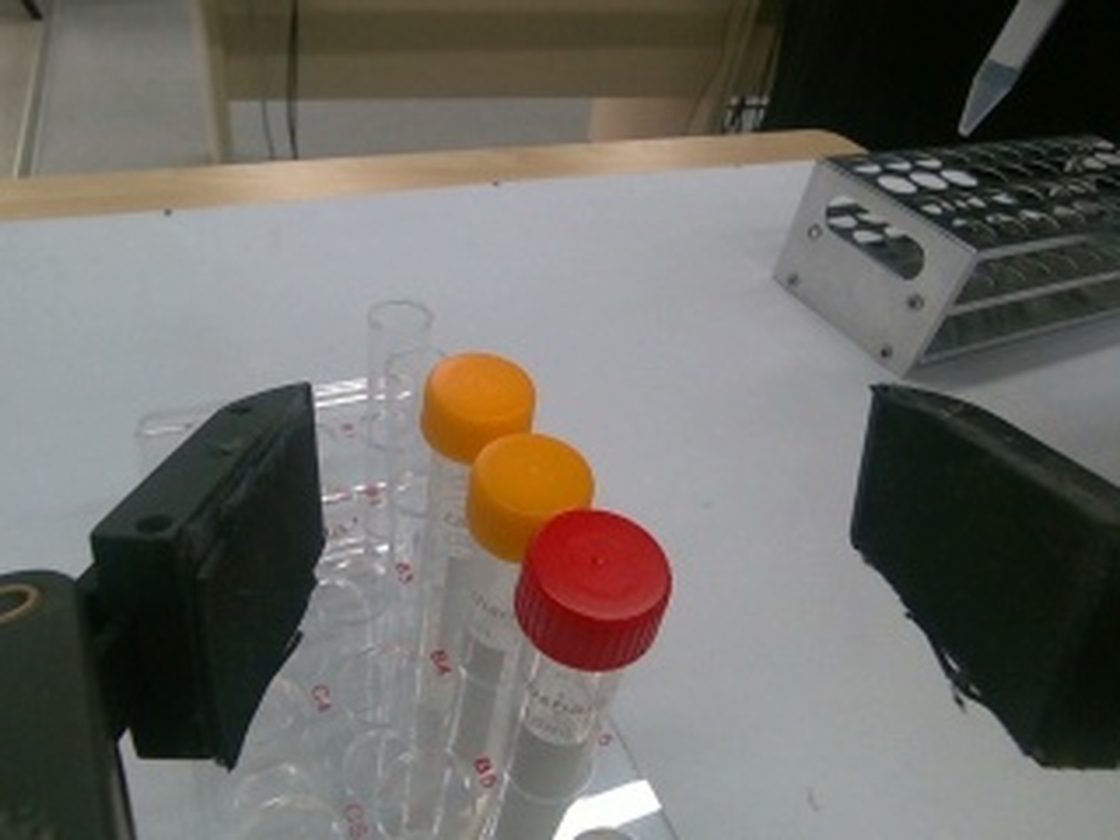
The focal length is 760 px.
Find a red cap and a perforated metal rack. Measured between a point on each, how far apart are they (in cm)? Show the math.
Red cap: at (596, 568), depth ≈ 10.4 cm
Perforated metal rack: at (967, 246), depth ≈ 33.7 cm
Gap in the image plane ≈ 21.6 cm
Depth gap = 33.7 − 10.4 = 23.3 cm
Straight-line distance = √(gap in the image plane² + depth gap²) = √(21.6² + 23.3²) = 31.8 cm
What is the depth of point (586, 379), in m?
0.349
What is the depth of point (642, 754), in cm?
21.7
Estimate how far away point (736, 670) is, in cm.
24.1
